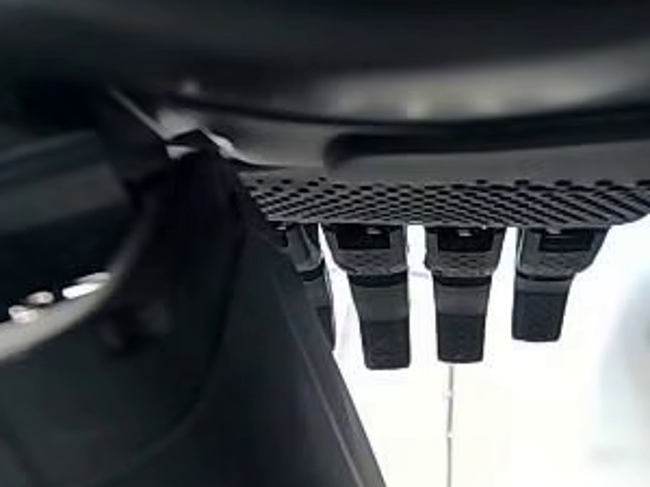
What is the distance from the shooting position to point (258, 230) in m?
0.07

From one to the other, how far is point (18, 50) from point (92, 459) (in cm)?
3.1

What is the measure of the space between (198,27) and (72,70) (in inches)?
0.42

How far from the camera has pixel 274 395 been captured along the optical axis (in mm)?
61

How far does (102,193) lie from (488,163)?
3.5 cm

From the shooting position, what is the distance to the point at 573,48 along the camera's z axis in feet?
0.17

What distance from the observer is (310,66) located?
56 mm

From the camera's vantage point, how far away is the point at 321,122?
6.0cm

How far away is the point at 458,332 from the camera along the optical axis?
17.1 cm

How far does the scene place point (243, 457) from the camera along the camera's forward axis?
0.06 meters

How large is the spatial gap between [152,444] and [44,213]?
0.064ft

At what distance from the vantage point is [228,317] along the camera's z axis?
58mm

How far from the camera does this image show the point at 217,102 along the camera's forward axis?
59mm

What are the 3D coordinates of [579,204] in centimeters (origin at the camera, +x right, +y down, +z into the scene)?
(3.3, -0.5, 8.1)

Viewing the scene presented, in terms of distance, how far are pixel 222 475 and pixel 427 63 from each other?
0.04 metres

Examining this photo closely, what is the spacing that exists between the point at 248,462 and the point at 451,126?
35 mm

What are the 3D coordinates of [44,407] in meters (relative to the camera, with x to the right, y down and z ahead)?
(-0.020, 0.012, 0.050)

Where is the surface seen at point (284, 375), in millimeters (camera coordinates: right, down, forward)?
(-4, 13, 63)
